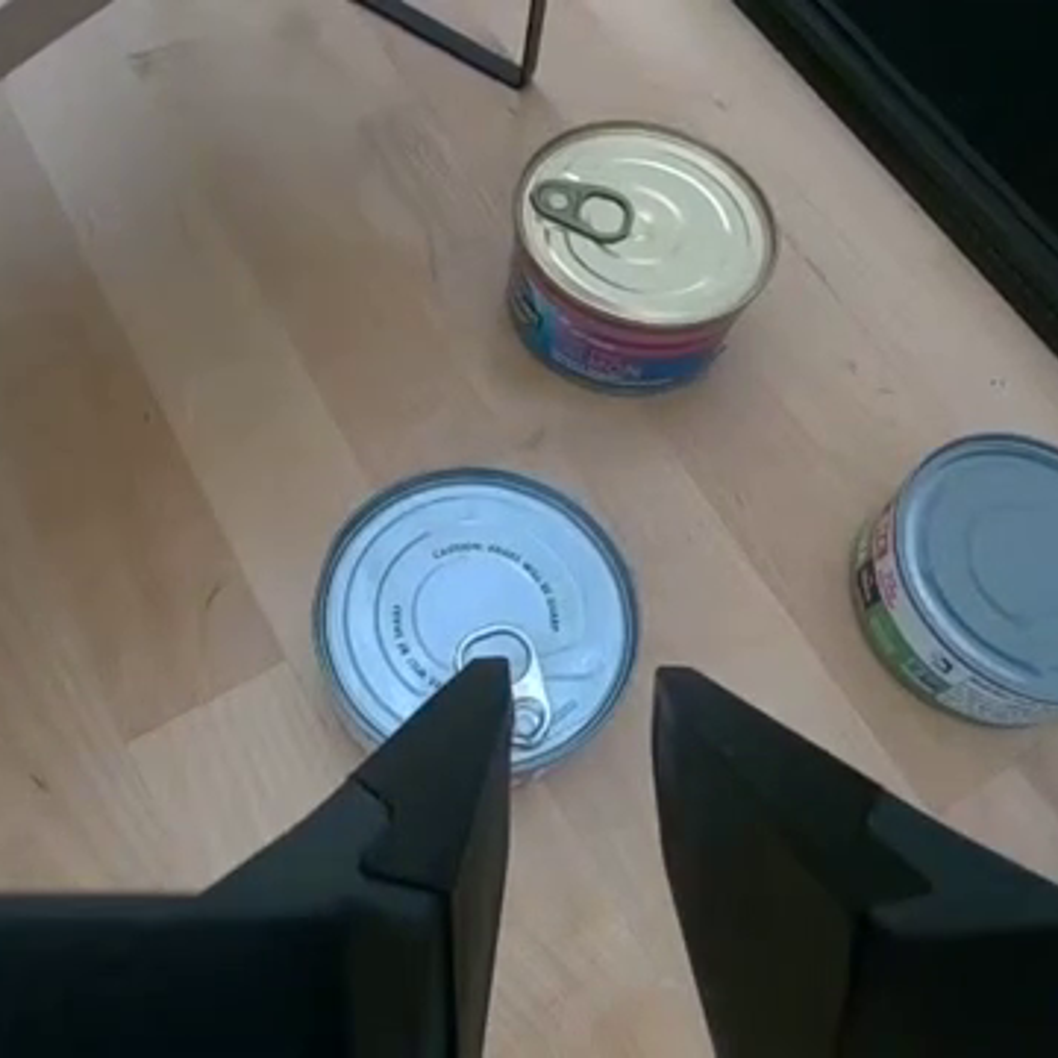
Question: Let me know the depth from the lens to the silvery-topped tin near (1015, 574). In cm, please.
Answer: 26.7

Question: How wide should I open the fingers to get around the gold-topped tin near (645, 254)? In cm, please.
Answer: 8.0

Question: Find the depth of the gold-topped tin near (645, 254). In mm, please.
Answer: 294

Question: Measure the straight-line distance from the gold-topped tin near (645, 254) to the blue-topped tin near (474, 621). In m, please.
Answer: 0.129

